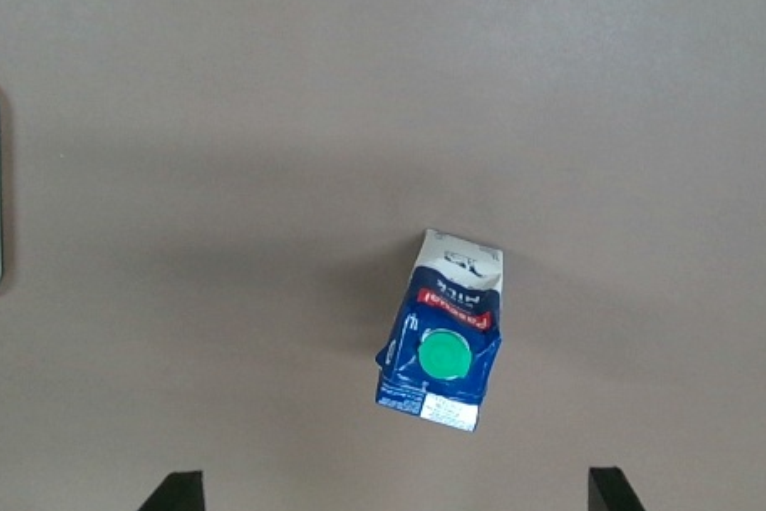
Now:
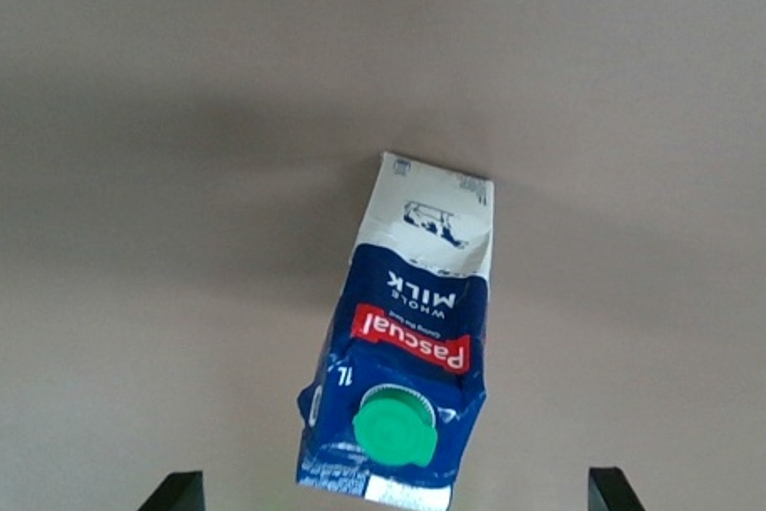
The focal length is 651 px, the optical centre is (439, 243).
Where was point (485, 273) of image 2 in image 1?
[498, 290]
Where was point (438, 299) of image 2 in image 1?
[468, 298]
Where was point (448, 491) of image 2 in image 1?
[476, 410]
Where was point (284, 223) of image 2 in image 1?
[352, 281]
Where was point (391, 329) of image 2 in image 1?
[441, 302]
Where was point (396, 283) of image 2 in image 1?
[442, 286]
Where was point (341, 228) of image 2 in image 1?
[393, 285]
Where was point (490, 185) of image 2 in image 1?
[500, 252]
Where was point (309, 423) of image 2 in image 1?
[386, 363]
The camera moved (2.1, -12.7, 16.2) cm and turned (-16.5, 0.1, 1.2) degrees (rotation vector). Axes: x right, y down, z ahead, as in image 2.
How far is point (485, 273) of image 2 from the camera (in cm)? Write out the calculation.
Match in image 1: (498, 290)
Lens distortion: small
Corrected for the turn = (498, 290) rotated by (16.5, -0.1, -1.2) degrees = (497, 99)
Shift in y = 99 - 273 = -174 px
Pixels from centre = 99 - 243 = -144 px
Depth = (focal length * move down - pixels from centre * move ahead) / shift = (651 * (-12.7) - (-144) * 16.2) / (-174) = (-8267.7 - (-2332.8)) / (-174) = -5934.9 / (-174) = 34.1 cm
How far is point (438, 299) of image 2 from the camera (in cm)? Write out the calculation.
Match in image 1: (468, 298)
Lens distortion: small
Corrected for the turn = (468, 298) rotated by (16.5, -0.1, -1.2) degrees = (467, 108)
Shift in y = 108 - 299 = -191 px
Pixels from centre = 108 - 243 = -135 px
Depth = (focal length * move down - pixels from centre * move ahead) / shift = (651 * (-12.7) - (-135) * 16.2) / (-191) = (-8267.7 - (-2187)) / (-191) = -6080.7 / (-191) = 31.8 cm
